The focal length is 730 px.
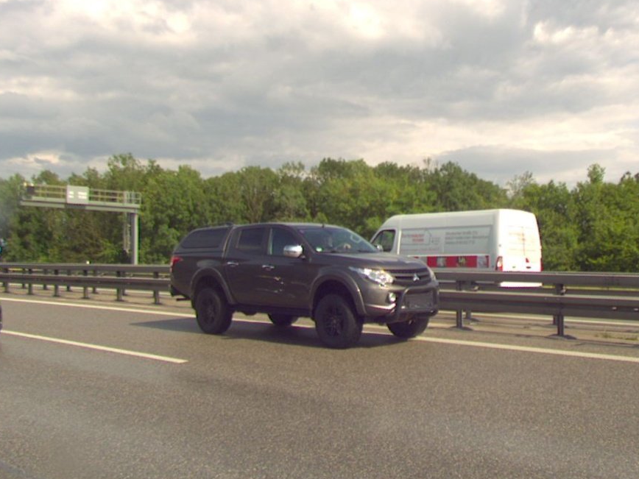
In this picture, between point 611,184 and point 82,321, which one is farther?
point 611,184

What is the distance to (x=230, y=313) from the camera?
13618 mm

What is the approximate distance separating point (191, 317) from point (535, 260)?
7.63m

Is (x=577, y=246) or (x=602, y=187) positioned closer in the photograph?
(x=577, y=246)

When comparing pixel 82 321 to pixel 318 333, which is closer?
pixel 318 333

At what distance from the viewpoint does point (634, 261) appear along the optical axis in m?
16.0

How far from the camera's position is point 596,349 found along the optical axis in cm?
993

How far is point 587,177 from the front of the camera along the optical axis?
209 ft

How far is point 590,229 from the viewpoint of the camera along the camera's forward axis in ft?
49.8

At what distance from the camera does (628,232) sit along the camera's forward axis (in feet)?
51.9

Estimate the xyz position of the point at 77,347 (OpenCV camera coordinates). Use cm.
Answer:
(-355, 156, 1119)

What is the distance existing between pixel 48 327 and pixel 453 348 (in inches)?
326

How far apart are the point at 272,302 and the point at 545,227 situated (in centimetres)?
727

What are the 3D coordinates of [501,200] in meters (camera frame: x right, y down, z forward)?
(14.43, -3.02, 57.10)

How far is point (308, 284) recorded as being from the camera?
37.1 ft

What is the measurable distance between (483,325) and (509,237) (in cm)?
356

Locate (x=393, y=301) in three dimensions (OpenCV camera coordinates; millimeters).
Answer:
(1103, 885, 10801)

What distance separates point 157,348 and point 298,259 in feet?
7.92

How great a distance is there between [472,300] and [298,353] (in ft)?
11.9

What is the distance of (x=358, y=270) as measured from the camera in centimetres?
1085

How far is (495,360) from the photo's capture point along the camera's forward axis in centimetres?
931

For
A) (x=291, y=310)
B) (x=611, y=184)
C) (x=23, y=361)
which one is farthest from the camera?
(x=611, y=184)

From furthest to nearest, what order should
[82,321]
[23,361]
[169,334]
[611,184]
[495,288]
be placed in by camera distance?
[611,184] → [82,321] → [495,288] → [169,334] → [23,361]
